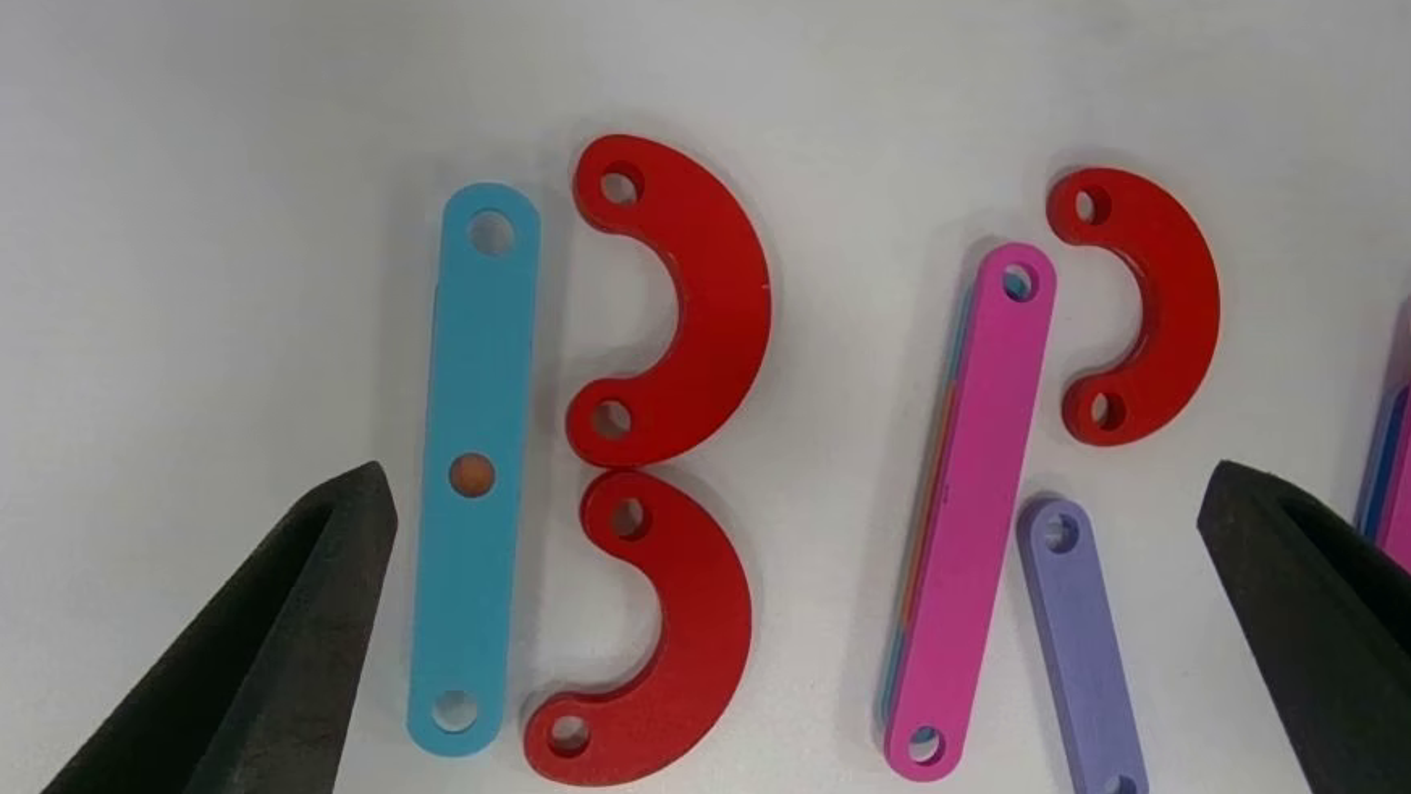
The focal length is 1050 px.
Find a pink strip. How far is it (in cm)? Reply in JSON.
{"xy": [968, 518], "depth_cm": 25.0}
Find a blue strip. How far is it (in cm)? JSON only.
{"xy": [487, 219], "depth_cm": 21.9}
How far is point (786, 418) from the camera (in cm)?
24.7
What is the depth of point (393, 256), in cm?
22.3
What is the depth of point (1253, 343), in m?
0.279
